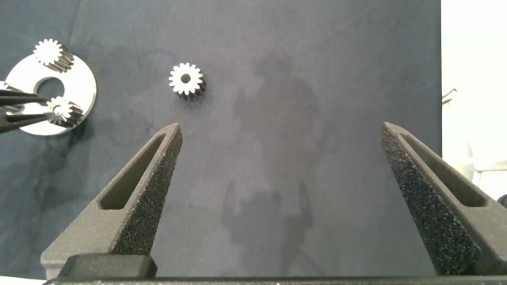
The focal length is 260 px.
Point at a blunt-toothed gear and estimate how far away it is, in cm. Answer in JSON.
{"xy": [67, 112], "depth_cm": 36.4}
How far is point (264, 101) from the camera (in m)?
0.407
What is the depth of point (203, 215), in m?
0.379
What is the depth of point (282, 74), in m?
0.414
